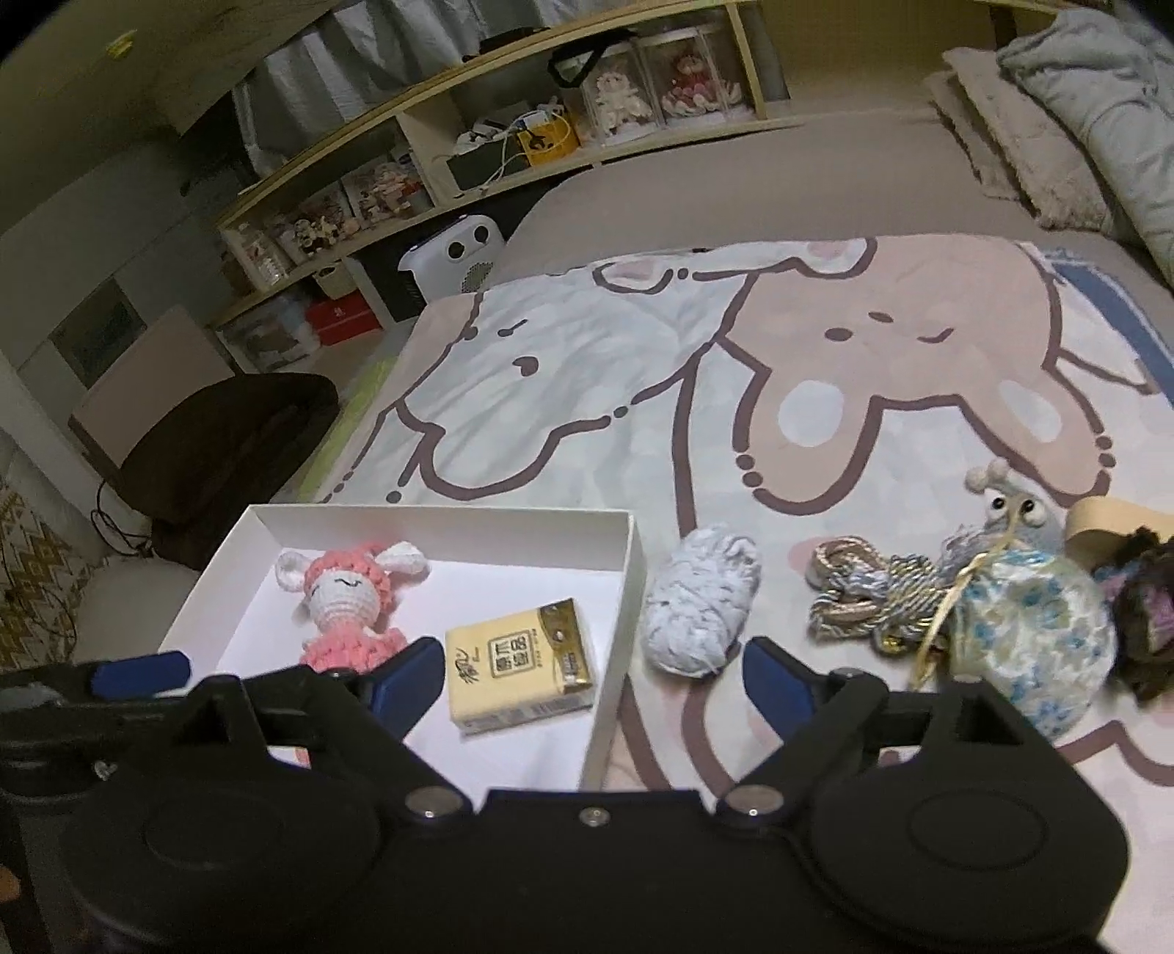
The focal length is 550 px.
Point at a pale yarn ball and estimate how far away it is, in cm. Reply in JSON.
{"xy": [695, 599], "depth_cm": 24.8}
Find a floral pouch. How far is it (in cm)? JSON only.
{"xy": [1029, 646], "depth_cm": 17.0}
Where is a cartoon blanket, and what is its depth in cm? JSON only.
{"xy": [588, 383], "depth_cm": 44.4}
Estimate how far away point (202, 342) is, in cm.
134.2
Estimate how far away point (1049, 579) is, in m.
0.17
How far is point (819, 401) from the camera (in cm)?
35.4
